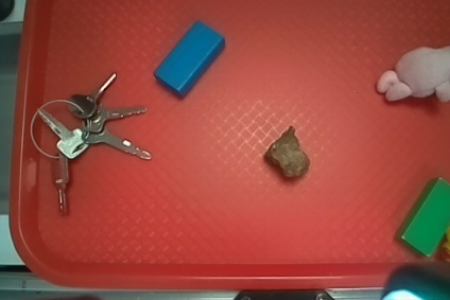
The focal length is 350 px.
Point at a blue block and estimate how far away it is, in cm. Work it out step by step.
Position in the image: (189, 58)
Edges: (166, 86), (213, 30)
Span in pixels = √((213 − 166)² + (86 − 30)²) = 73 px
Real span ≈ 6.3 cm
Depth = focal length × real span / span in pixels = 350 × 6.3 / 73 = 30.2 cm
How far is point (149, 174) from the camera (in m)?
0.296
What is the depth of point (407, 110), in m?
0.309
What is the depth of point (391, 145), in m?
0.305
